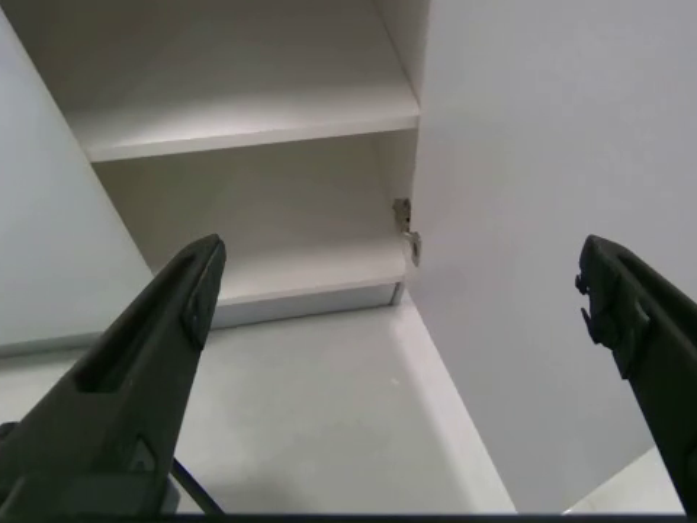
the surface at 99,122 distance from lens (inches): 19.8
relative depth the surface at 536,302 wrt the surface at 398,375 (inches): -13.5
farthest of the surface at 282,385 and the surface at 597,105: surface at 282,385
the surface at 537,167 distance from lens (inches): 12.8
